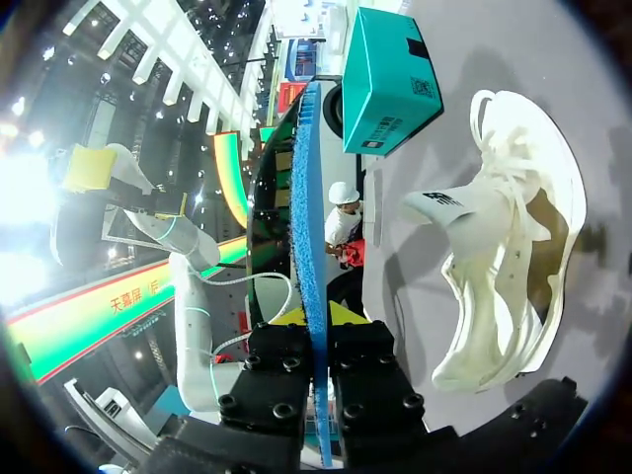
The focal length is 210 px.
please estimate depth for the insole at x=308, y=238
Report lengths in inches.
The depth is 2.5 in.
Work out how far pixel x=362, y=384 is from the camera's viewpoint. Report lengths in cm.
Looks like 5.3 cm.
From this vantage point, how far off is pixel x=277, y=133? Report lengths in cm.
Looks like 256.1 cm.
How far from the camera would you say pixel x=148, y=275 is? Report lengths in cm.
Somewhere near 382.5 cm.
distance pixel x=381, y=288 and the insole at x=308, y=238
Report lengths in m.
It's about 0.682 m.
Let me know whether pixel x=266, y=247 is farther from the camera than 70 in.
Yes.
